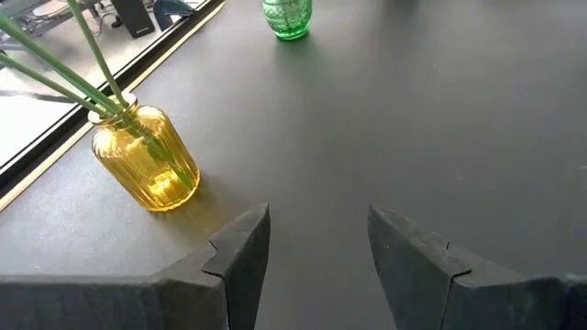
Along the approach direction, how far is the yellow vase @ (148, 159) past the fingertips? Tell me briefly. The yellow vase @ (148, 159): 0.130 m.
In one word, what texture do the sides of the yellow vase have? Ribbed
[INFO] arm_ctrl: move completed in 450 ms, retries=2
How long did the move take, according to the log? 450 ms
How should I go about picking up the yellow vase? Gently, keeping it upright
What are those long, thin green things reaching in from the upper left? Plant stems
